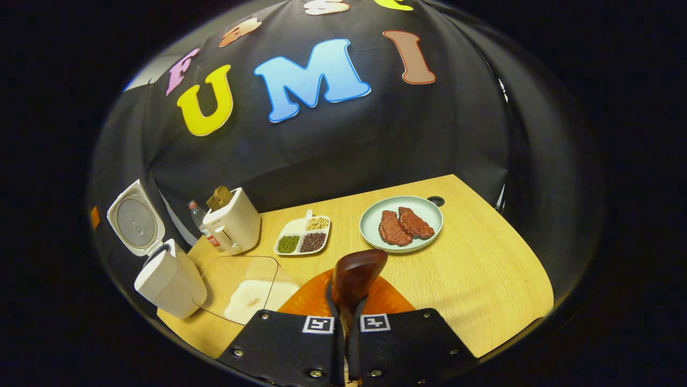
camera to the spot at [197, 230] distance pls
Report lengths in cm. The spot at [197, 230] sits about 68.8 cm away.
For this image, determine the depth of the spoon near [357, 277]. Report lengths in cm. Approximately 8.0 cm.
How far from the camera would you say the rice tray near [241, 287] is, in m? About 0.326 m from the camera.
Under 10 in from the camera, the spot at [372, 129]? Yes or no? no
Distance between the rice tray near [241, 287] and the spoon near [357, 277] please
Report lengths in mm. Approximately 424 mm.
